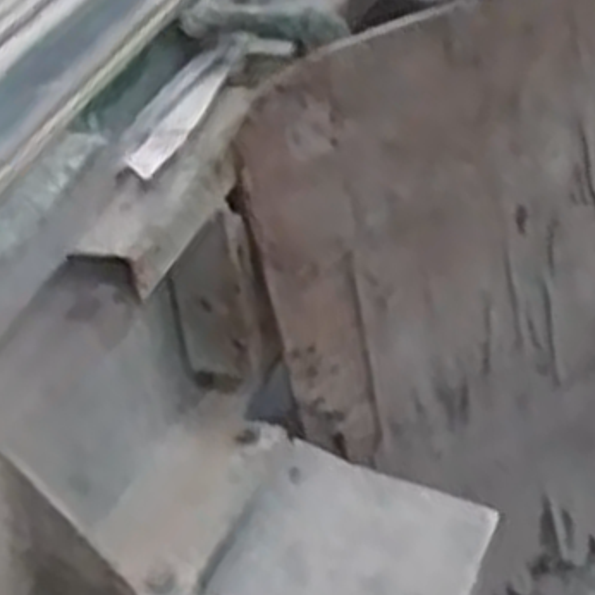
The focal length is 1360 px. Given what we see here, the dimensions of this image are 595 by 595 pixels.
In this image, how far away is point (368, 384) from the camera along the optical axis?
1460 mm

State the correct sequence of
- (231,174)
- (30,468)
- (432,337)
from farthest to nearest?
(432,337) → (231,174) → (30,468)

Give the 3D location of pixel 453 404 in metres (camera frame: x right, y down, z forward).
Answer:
(0.174, 0.120, 1.519)

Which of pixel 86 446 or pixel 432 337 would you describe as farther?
pixel 432 337

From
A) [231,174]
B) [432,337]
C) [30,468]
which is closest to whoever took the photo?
[30,468]

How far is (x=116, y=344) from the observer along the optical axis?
1264 mm

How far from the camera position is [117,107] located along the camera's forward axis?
1.299 metres

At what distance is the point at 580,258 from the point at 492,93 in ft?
0.845

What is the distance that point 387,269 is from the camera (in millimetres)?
1411

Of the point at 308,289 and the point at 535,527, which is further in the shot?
the point at 535,527

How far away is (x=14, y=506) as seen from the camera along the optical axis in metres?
1.168

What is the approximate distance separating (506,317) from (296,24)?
403 millimetres

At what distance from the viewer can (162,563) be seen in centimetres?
125.3

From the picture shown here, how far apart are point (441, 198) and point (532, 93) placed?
0.145m

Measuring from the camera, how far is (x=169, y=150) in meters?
1.248

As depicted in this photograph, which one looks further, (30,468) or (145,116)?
(145,116)

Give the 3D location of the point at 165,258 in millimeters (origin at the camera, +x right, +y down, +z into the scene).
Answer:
(-114, -34, 1200)

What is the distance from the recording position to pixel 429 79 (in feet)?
4.352

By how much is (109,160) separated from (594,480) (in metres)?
0.760

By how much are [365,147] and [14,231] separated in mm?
391

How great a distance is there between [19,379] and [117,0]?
16.91 inches

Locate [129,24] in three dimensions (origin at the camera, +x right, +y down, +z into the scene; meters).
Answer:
(-0.167, -0.272, 1.367)

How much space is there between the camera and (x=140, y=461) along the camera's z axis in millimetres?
1354
